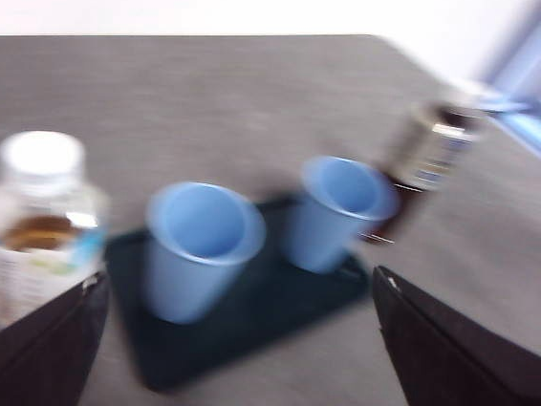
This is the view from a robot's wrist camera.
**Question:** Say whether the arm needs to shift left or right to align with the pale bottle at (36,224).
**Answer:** left

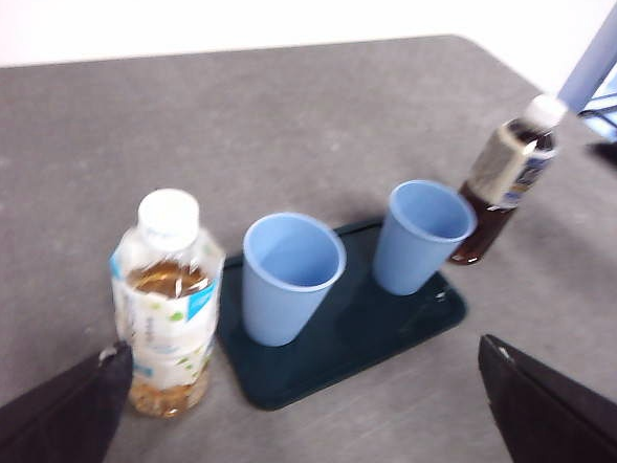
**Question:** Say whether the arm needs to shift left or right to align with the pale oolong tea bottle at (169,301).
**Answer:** left

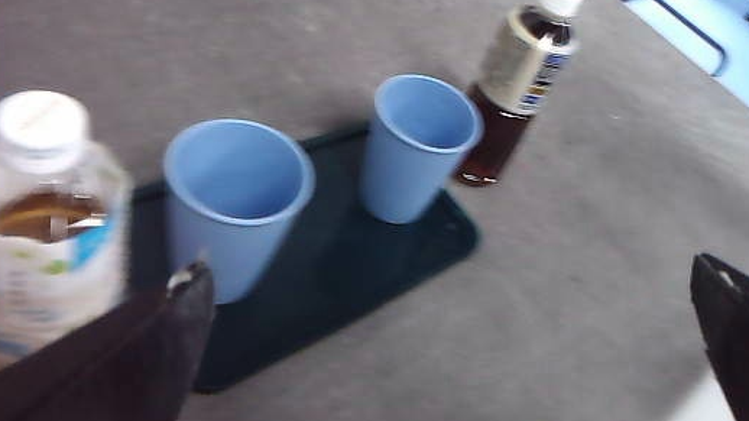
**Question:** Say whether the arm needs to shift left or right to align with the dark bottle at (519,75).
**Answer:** right

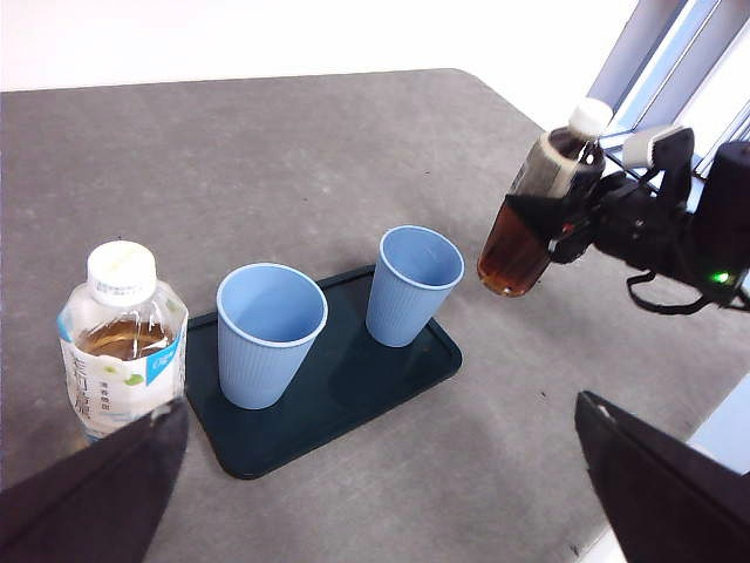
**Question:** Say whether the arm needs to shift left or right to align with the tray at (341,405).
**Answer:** left

